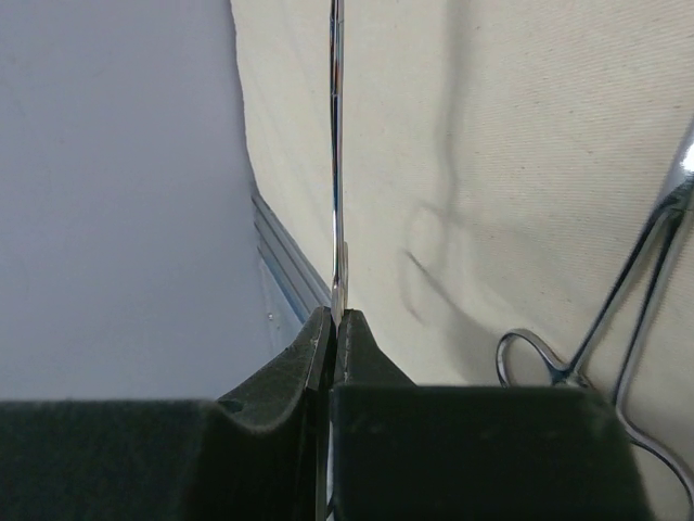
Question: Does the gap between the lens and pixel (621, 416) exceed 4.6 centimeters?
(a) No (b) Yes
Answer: b

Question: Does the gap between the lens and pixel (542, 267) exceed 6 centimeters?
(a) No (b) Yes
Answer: b

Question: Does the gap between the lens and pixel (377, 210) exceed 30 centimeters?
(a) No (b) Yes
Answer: a

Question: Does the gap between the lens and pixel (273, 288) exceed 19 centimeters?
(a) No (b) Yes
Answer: b

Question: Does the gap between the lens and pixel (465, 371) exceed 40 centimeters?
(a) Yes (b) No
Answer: b

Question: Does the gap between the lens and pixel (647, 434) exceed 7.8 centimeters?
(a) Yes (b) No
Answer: a

